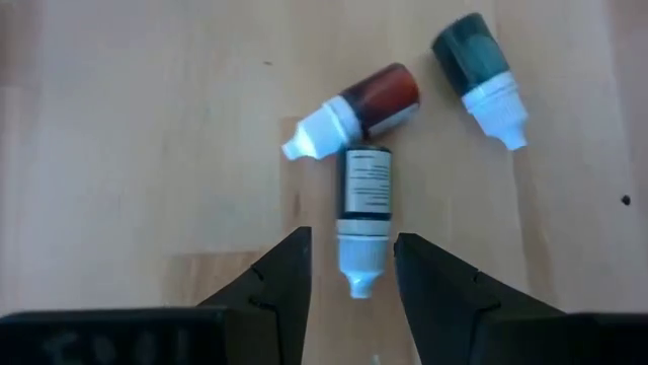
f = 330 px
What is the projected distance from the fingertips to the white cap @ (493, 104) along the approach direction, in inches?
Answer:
0.5 inches.
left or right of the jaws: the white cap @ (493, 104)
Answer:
Right.
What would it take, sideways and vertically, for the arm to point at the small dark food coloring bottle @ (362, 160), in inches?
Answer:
0.0 inches to the right, 1.1 inches up.
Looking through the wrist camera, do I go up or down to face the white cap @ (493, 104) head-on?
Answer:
Up.
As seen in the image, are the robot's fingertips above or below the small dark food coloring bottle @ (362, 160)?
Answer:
Below.
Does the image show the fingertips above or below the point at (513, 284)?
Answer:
Above.
